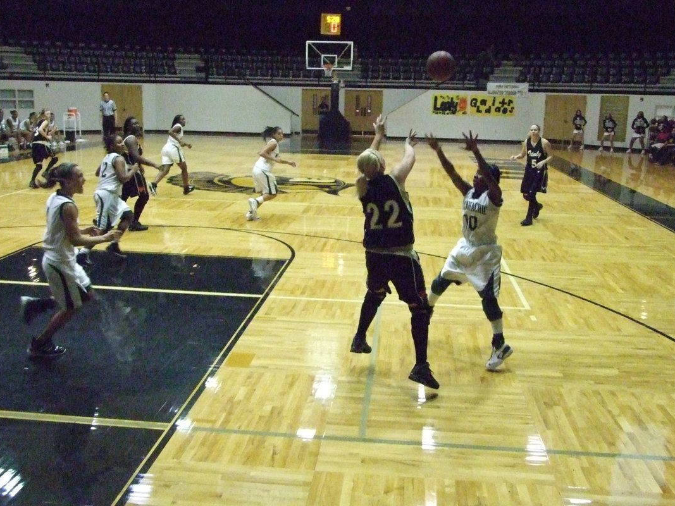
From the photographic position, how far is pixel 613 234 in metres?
10.6

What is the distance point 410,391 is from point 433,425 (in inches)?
21.1

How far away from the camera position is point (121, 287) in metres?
7.36

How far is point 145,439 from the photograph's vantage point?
4.21m

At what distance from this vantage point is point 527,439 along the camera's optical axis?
433cm

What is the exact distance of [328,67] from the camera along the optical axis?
85.1 feet

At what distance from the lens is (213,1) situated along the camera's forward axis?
31478mm

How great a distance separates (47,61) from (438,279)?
27526 millimetres

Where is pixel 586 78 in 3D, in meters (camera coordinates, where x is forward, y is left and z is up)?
(28.23, -10.05, 7.03)

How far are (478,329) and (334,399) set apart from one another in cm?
198

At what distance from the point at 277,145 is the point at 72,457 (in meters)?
7.59

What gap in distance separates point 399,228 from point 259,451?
5.69ft

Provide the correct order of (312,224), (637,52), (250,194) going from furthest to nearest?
1. (637,52)
2. (250,194)
3. (312,224)

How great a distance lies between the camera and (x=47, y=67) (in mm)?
28498

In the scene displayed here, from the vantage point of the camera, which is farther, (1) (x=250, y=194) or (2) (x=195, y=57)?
(2) (x=195, y=57)

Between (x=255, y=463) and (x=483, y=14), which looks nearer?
(x=255, y=463)

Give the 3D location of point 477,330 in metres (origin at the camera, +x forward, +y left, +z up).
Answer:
(6.28, -1.26, -0.70)

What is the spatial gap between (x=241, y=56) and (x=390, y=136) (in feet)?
25.9

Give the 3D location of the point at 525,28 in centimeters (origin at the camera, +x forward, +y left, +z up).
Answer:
(3107, -834, 996)

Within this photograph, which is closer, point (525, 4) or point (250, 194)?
point (250, 194)

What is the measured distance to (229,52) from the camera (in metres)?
31.8

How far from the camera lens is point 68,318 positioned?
5373mm

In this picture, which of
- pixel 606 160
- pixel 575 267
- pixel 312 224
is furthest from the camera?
pixel 606 160
